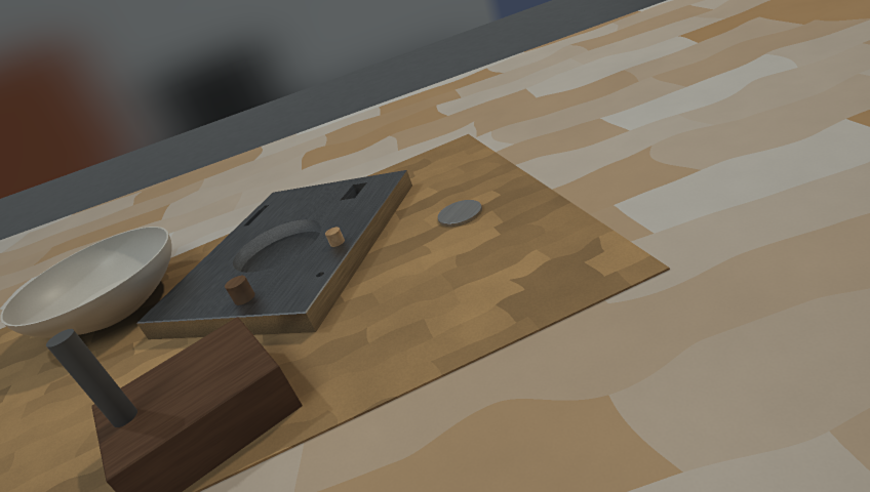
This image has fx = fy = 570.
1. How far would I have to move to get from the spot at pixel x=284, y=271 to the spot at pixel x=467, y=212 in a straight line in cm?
10 cm
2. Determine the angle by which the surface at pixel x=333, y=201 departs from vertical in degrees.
90°
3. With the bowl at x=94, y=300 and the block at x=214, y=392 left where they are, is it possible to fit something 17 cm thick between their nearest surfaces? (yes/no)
No
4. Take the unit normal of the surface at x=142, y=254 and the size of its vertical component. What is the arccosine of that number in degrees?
45°
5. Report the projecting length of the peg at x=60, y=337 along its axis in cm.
4 cm
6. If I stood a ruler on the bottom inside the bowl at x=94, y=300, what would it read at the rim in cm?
2 cm
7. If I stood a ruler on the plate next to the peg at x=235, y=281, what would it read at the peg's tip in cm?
1 cm
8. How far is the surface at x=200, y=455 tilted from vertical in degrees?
0°
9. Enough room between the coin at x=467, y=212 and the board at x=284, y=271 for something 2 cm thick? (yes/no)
Yes
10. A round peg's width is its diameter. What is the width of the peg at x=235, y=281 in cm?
1 cm
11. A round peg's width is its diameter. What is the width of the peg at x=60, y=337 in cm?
1 cm
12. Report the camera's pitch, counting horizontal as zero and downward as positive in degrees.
29°
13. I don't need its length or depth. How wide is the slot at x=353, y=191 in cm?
1 cm
